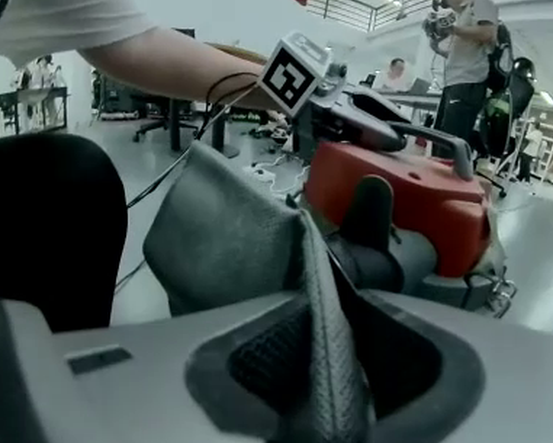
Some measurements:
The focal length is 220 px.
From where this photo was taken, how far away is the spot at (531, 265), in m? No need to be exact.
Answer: Around 0.6 meters.
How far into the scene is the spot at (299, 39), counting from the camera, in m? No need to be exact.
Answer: Around 0.2 meters.
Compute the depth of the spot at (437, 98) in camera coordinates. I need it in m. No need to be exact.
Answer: Around 1.3 meters.
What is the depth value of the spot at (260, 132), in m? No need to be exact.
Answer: Around 2.6 meters.
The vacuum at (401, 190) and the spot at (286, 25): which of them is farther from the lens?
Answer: The spot at (286, 25).
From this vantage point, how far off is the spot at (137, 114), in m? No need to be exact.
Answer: Around 3.3 meters.
